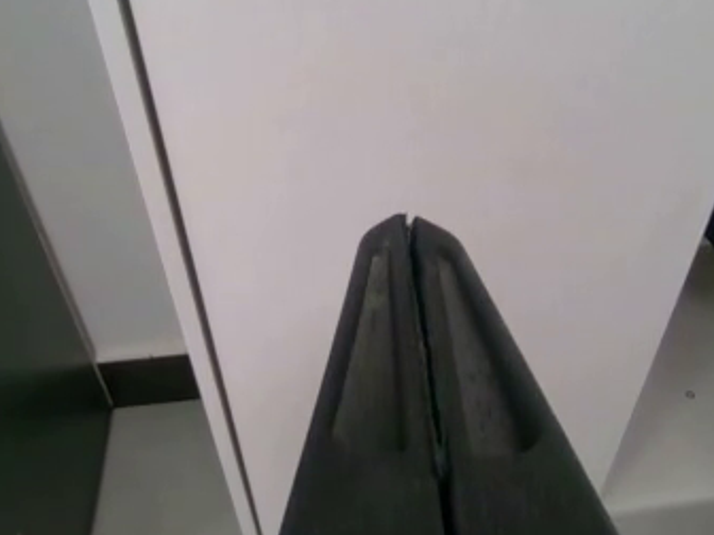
Question: So how far away from us is the point at x=64, y=181 in this picture? (Unit: cm) Digits only.
Answer: 63.0

Question: So how far away from us is the point at x=664, y=533 in this picture? (Unit: cm) Digits only.
Answer: 65.7

Question: So how far away from us is the point at x=145, y=504 in this picture? (Unit: cm) Digits only.
Answer: 72.7

Question: So how far away from us is the point at x=154, y=344 in this picture? (Unit: cm) Digits only.
Answer: 77.0

Question: So how far away from us is the point at x=313, y=18 in this picture? (Unit: cm) Digits only.
Answer: 26.2

Question: So how far away from us is the point at x=668, y=73 in this picture? (Unit: cm) Digits only.
Answer: 29.4

Question: How much distance separates the camera from the point at x=398, y=20? (Unit: cm) Digits only.
Answer: 26.6

Question: How far apart are the point at x=145, y=504 and the point at x=313, y=18 in real space, point to point? (Unit: cm) Digits only.
Answer: 61.6

